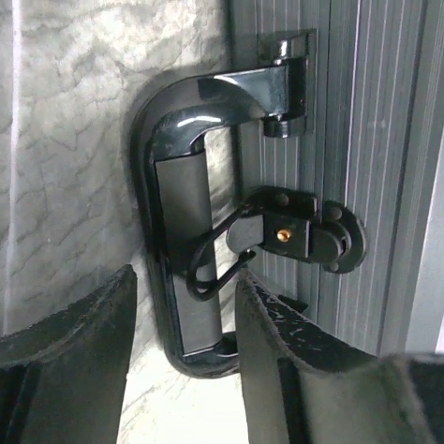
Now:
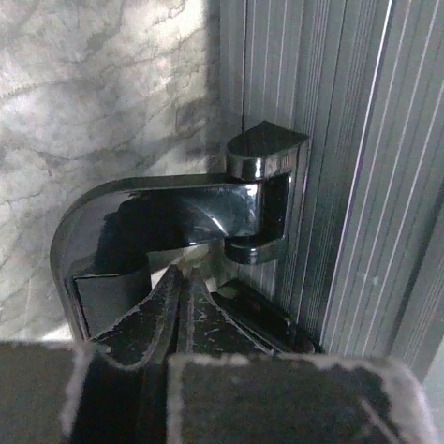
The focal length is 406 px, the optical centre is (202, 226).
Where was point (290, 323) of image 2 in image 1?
[317, 200]
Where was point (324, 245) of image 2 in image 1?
[338, 113]
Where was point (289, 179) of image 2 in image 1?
[306, 62]
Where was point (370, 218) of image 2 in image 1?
[371, 73]
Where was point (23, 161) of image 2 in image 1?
[106, 67]
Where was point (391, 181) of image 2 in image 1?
[382, 37]
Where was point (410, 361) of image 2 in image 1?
[420, 176]
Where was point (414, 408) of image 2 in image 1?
on the gripper
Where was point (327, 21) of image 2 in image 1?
out of view
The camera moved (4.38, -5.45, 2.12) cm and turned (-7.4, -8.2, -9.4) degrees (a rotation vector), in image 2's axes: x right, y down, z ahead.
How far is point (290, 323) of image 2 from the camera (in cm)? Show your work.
Same point in image 1: (317, 200)
Lens distortion: small
Corrected for the turn = (317, 200) rotated by (7.4, 8.2, 9.4) degrees = (392, 170)
Parallax in y = 170 - 323 = -153 px
Pixels from centre = 170 - 226 = -56 px
Depth = (focal length * move down - pixels from centre * move ahead) / parallax = (406 * (-5.45) - (-56) * 2.12) / (-153) = (-2212.7 - (-118.72)) / (-153) = -2093.98 / (-153) = 13.7 cm
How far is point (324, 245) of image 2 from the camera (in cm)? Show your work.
Same point in image 1: (338, 113)
Lens distortion: small
Corrected for the turn = (338, 113) rotated by (7.4, 8.2, 9.4) degrees = (438, 77)
Parallax in y = 77 - 245 = -168 px
Pixels from centre = 77 - 226 = -149 px
Depth = (focal length * move down - pixels from centre * move ahead) / parallax = (406 * (-5.45) - (-149) * 2.12) / (-168) = (-2212.7 - (-315.88)) / (-168) = -1896.82 / (-168) = 11.3 cm
